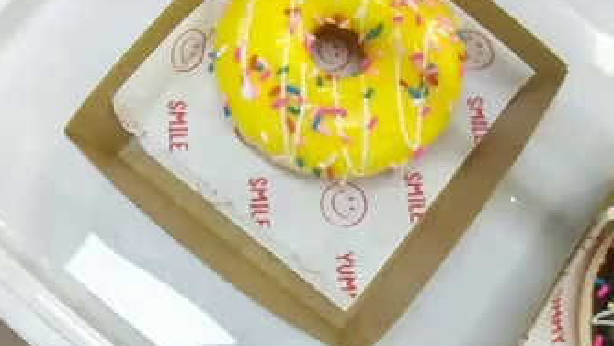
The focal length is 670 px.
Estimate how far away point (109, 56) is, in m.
0.249
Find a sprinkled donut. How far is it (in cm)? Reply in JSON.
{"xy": [329, 124], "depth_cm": 22.4}
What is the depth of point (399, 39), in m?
0.230
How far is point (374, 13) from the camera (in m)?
0.232
